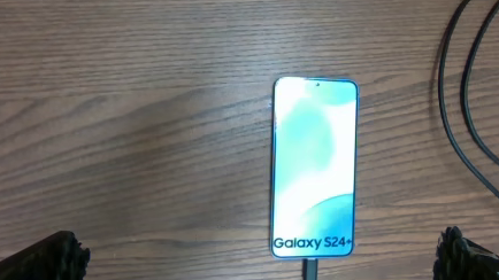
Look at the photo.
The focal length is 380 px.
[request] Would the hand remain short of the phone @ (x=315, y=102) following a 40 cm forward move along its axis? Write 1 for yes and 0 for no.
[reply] 0
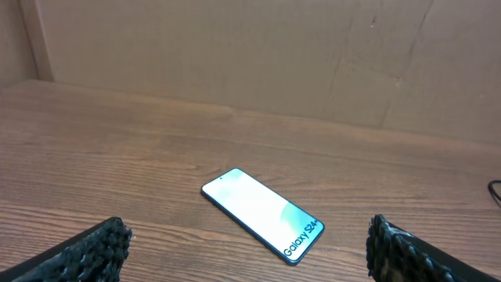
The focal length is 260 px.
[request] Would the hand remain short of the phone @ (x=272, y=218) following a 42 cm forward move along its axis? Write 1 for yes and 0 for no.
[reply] 0
